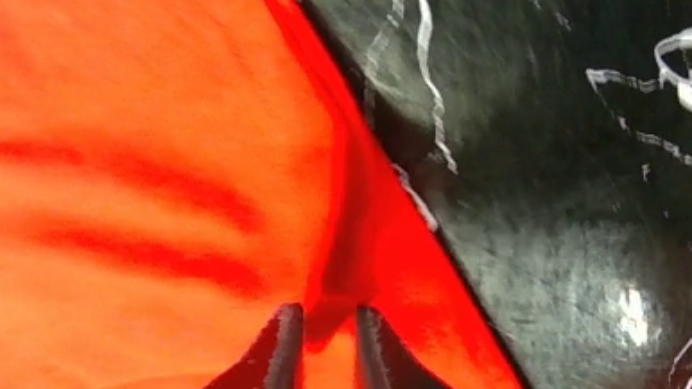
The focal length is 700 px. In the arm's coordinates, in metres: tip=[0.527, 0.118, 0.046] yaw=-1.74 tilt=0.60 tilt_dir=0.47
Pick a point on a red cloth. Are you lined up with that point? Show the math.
Red cloth: at (131, 162)
Spot straight below the gripper: (374, 262)
Offset right in the picture ≈ -0.068 m
Offset up in the picture ≈ 0.019 m
Picture right, in the arm's axes = (cos(yaw), sin(yaw)) = (cos(-1.74), sin(-1.74)) = (-0.168, -0.986)
Picture up, in the arm's axes = (-sin(yaw), cos(yaw)) = (0.986, -0.168)
Move = offset right × picture right + offset up × picture up = -0.068 × (-0.168, -0.986) + 0.019 × (0.986, -0.168) = (0.030, 0.064) m
Goal = tip + move = (0.527, 0.118) + (0.030, 0.064) = (0.557, 0.182) m
Distance to move = √(0.030² + 0.064²) = 0.071 m
Lined up (within 0.02 m)? 0.071 ≥ 0.02, so no
